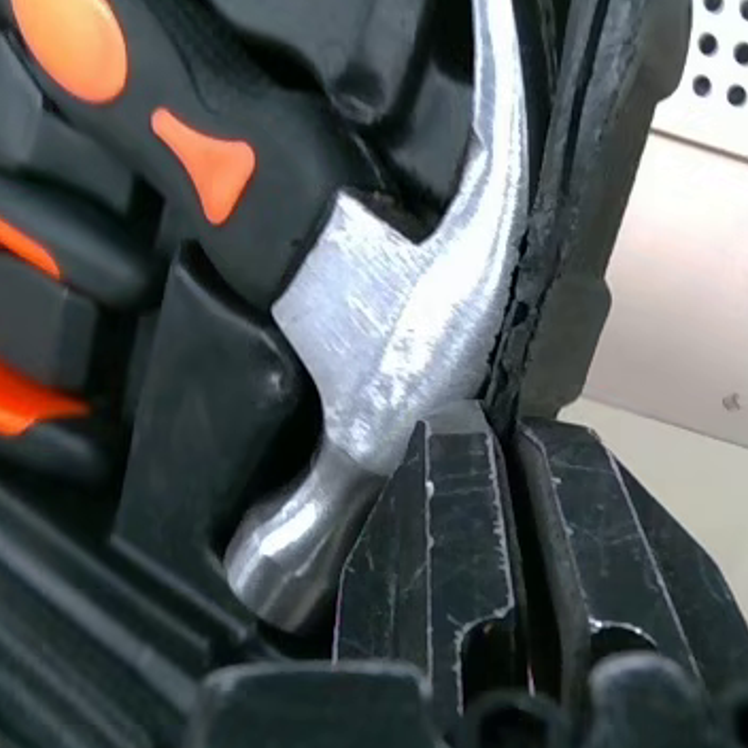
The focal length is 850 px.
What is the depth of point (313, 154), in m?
0.120
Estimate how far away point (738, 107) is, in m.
0.284
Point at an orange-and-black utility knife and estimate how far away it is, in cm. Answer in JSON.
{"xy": [249, 154], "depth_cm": 12.5}
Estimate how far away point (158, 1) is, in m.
0.129
